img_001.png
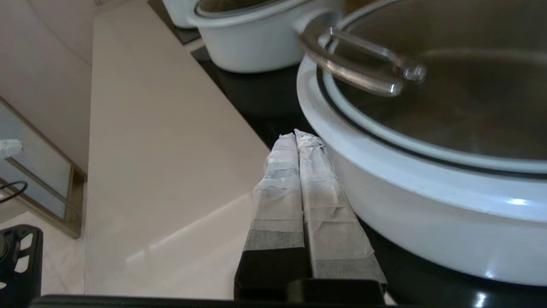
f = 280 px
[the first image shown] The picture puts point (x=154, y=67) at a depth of 70.7 centimeters.
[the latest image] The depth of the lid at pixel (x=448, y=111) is 32.5 centimeters.
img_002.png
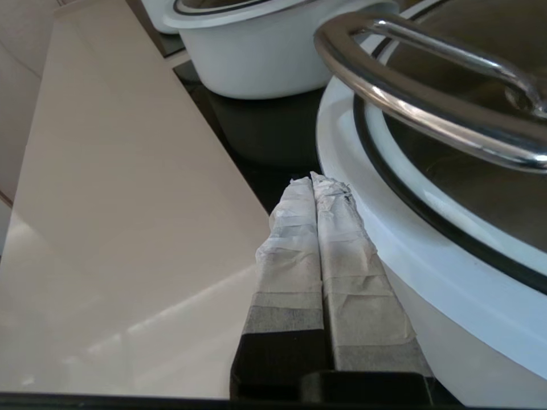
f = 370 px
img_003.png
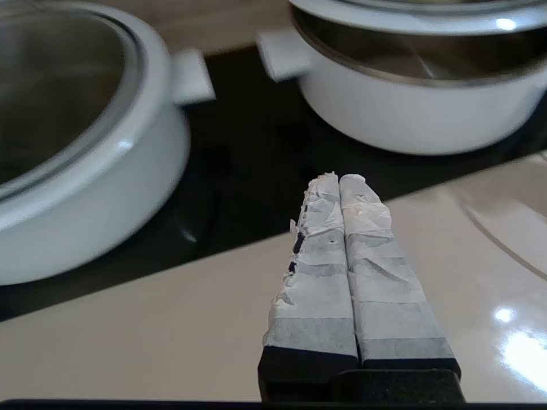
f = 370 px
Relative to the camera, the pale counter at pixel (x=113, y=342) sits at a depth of 34.9 centimeters.
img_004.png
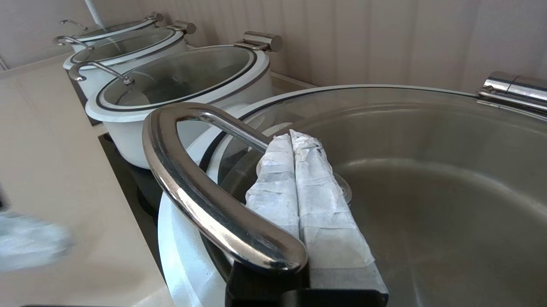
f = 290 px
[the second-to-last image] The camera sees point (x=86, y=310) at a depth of 37.0 centimeters.
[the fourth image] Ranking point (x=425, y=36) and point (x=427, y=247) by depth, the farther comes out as point (x=425, y=36).
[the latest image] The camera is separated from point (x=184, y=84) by 60.7 centimeters.
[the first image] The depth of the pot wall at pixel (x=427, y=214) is 19.6 centimeters.
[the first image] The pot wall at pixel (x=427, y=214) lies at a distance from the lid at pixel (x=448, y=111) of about 18.7 centimeters.
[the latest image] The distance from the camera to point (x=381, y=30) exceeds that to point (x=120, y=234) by 6.7 centimeters.
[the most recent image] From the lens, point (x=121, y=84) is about 52.2 centimeters away.
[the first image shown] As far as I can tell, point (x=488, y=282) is 22.5 centimeters from the camera.
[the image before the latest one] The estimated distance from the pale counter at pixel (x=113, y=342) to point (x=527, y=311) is 38.4 centimeters.
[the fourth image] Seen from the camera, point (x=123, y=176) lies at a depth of 50.2 centimeters.
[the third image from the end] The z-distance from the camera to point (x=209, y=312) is 28.0 centimeters.
